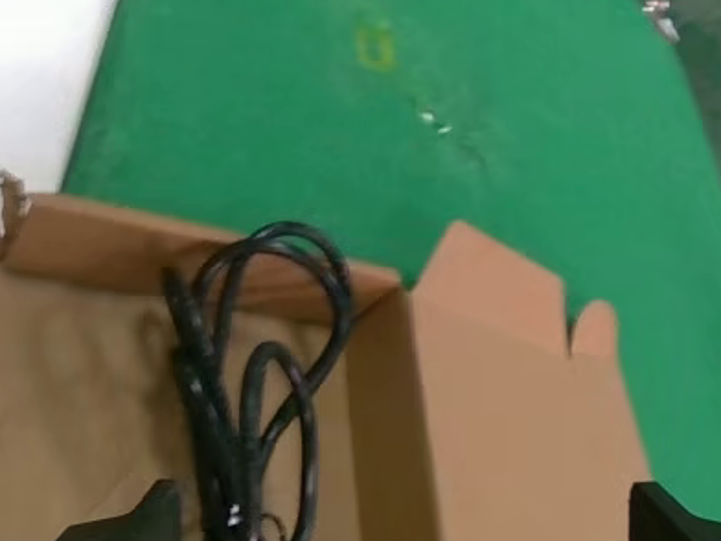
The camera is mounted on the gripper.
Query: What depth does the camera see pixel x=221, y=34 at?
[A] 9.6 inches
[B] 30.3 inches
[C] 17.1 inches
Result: C
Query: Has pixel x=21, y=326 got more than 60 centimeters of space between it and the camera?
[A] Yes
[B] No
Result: B
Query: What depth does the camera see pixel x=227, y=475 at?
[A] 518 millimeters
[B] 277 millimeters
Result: B
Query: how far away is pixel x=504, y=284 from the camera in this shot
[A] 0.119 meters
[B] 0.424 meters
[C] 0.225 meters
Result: B
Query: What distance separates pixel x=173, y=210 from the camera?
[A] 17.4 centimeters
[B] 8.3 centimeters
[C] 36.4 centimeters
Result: C
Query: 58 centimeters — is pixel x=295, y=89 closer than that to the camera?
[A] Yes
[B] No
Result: A
